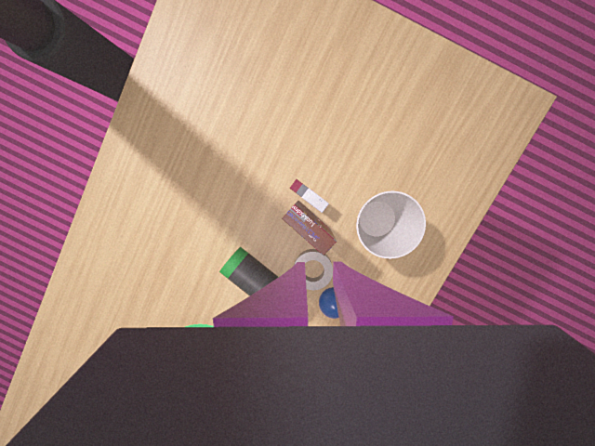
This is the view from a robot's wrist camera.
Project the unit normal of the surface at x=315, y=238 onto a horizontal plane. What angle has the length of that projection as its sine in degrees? 0 degrees
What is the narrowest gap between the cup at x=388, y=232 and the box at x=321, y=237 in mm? 27 mm
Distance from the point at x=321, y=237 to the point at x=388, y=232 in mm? 140 mm
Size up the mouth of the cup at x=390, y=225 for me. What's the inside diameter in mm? 77 mm
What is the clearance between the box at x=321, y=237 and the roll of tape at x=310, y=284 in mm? 16 mm
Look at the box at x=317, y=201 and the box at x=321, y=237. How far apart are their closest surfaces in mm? 7 mm
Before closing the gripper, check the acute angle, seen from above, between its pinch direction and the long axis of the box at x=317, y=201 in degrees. 38 degrees
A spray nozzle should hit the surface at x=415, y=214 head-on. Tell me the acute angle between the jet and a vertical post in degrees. 79 degrees
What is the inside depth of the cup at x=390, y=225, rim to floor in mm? 67 mm
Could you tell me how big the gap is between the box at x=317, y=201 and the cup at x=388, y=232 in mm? 41 mm
